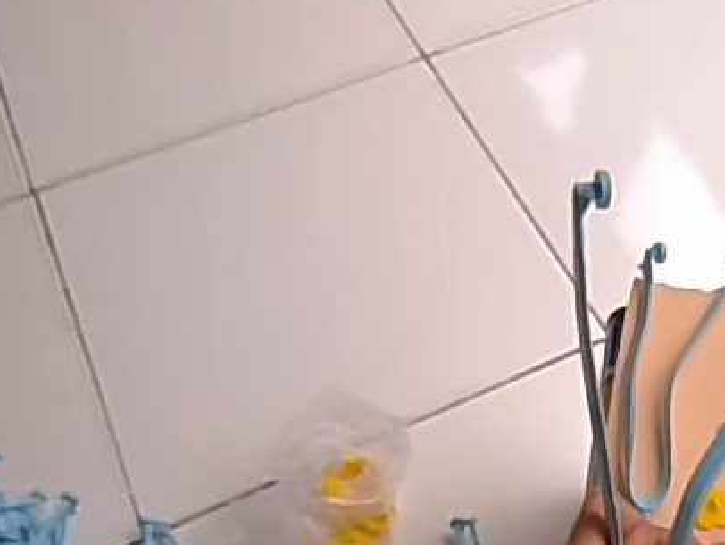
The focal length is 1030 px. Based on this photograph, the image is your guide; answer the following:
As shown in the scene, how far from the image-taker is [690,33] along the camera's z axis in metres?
1.053

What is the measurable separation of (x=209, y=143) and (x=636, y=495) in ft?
2.352

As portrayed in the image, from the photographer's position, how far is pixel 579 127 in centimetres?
109.6

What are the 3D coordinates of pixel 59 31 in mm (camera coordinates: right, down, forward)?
(-297, -240, 1166)

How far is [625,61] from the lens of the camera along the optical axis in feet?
3.530

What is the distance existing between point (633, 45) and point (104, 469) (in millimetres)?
662

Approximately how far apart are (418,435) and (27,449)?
296 millimetres

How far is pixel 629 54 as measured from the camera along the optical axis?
42.27 inches

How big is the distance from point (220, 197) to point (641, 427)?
63.2 cm

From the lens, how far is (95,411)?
86.1 cm

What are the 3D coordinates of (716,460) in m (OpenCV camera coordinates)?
(0.130, 0.069, 0.360)

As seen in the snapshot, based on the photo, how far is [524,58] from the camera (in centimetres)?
110.1

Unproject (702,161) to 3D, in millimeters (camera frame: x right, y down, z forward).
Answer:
(356, -118, 1051)

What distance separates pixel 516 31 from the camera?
110.4cm

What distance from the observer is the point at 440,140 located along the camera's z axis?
102.6 centimetres

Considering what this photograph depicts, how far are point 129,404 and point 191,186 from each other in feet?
0.876

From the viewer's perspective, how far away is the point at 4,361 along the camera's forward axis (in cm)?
88.4
